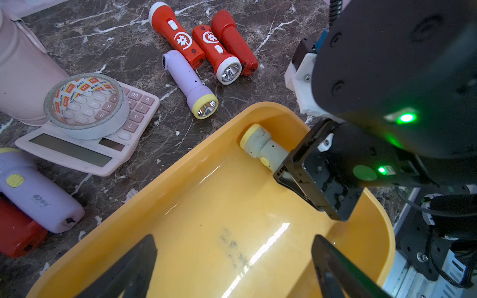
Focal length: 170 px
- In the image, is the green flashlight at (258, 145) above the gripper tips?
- Yes.
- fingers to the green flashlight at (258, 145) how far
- Roughly 16.4 centimeters.
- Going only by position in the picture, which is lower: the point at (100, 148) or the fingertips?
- The fingertips.
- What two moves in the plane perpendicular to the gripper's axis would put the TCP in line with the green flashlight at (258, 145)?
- Right by 3.7 centimeters; down by 2.0 centimeters.
